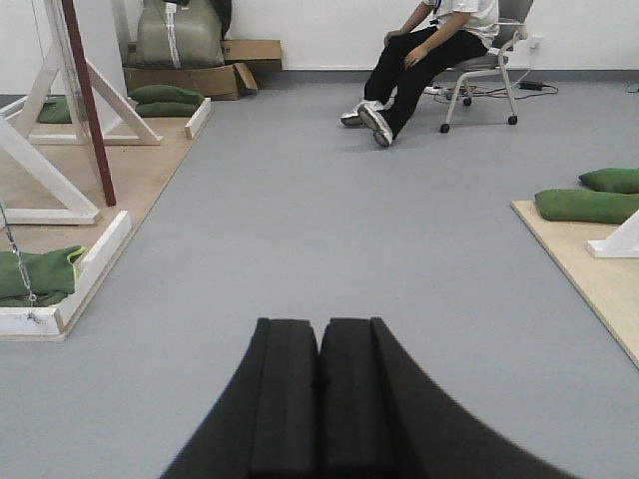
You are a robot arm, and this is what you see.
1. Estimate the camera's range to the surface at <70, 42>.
approx. 1.69 metres
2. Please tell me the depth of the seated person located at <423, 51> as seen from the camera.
approx. 2.78 metres
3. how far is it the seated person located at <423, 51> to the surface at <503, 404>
approx. 2.10 metres
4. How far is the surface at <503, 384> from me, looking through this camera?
approx. 1.28 metres
